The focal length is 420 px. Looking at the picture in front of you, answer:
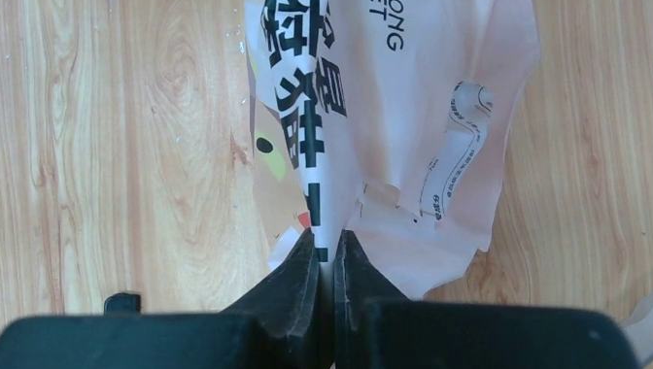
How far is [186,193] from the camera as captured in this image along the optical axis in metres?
0.292

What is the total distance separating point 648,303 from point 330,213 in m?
0.252

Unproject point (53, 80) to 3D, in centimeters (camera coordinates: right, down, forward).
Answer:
(-19.7, -7.6, 30.1)

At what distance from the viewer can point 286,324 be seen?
0.070m

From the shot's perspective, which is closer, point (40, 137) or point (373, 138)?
point (373, 138)

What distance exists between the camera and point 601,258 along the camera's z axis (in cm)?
27.5

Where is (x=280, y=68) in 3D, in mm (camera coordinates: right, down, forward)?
(-13, -33, 118)

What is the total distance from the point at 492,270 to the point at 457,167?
139 millimetres

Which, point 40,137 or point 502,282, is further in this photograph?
point 40,137

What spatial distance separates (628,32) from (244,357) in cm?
34.3

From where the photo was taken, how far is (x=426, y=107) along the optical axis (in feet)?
0.503

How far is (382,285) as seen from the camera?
0.094 metres

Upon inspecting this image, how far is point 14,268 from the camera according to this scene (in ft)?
0.975

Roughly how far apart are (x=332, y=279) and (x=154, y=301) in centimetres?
23.1

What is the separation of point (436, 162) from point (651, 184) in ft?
0.671

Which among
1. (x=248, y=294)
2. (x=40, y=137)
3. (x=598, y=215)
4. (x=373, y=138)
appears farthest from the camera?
(x=40, y=137)

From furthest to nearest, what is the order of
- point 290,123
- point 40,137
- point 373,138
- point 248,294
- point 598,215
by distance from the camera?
point 40,137 → point 598,215 → point 373,138 → point 290,123 → point 248,294

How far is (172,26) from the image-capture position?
0.297 m

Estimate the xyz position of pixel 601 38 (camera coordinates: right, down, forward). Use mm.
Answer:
(185, -99, 280)

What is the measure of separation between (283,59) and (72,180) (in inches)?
9.84

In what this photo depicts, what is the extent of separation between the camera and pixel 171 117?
295 millimetres

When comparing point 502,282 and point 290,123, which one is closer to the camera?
point 290,123

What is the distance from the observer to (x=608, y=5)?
0.922 feet
